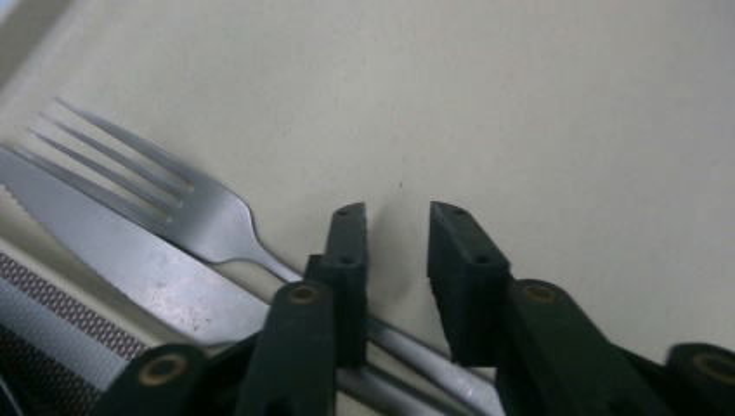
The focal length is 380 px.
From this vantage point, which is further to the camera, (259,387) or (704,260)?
(704,260)

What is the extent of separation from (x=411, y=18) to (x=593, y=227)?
9.8cm

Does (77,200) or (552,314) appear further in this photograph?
(77,200)

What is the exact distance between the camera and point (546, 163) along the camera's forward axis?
130 millimetres

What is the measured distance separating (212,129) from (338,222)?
67 millimetres

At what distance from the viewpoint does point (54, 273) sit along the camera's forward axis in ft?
0.392

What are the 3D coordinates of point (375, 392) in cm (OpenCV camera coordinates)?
(0.2, 5.8, 11.8)

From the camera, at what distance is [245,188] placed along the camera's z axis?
5.02 inches

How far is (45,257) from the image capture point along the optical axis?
0.392 ft

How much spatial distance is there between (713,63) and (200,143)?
0.604ft

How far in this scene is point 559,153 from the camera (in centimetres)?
13.0

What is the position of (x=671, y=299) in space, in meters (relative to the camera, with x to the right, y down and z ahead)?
(0.101, 0.030, 0.124)

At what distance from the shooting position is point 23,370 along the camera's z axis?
0.118m

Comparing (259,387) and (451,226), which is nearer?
(259,387)

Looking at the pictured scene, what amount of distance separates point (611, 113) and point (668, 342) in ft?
0.259

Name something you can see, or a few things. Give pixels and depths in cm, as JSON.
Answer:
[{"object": "steel fork", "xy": [200, 215], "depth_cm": 12.6}, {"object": "serrated knife", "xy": [111, 260], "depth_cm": 12.0}]

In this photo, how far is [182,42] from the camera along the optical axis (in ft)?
0.438

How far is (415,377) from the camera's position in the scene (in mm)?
120
